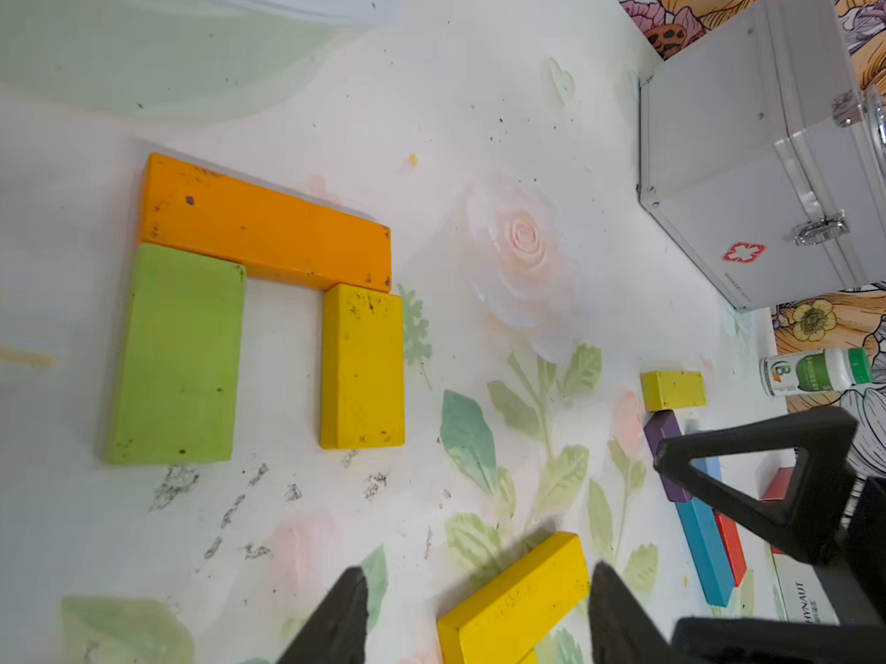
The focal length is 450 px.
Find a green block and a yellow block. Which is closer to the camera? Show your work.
Green block: pixel (174, 355), depth ≈ 13.4 cm
Yellow block: pixel (361, 366), depth ≈ 17.4 cm
Depths: 13.4 < 17.4
Closer to the camera: green block
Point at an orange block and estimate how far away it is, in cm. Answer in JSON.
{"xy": [264, 230], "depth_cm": 15.9}
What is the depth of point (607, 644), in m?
0.08
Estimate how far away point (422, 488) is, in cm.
20.0
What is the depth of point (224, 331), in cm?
14.4
